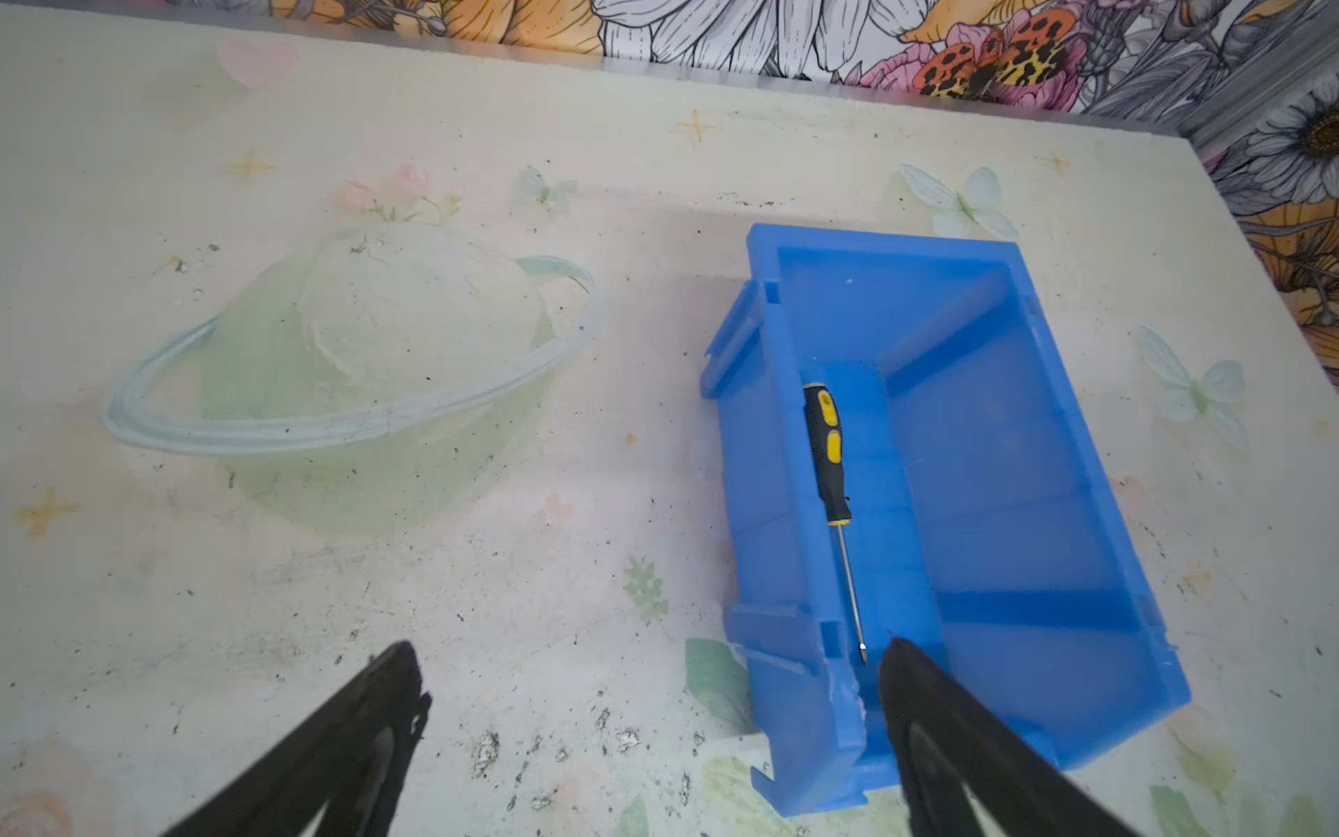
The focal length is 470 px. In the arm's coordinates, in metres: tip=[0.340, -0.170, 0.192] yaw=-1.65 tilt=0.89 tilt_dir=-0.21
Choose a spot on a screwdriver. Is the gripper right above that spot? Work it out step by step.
Screwdriver: pixel (820, 408)
Where the gripper would land: (596, 643)
Error right in the image ≈ 0.132 m
Error up in the image ≈ 0.125 m
Image right, in the arm's axes = (cos(yaw), sin(yaw)) = (cos(-1.65), sin(-1.65)) = (-0.079, -0.997)
Image up, in the arm's axes = (-sin(yaw), cos(yaw)) = (0.997, -0.079)
Move = error right * image right + error up * image up = 0.132 * (-0.079, -0.997) + 0.125 * (0.997, -0.079) = (0.114, -0.141) m
Target = tip + move = (0.340, -0.170) + (0.114, -0.141) = (0.454, -0.311) m
Length of the move = sqrt(0.114^2 + (-0.141)^2) = 0.181 m
Lined up (within 0.02 m)? 0.181 >= 0.02, so no
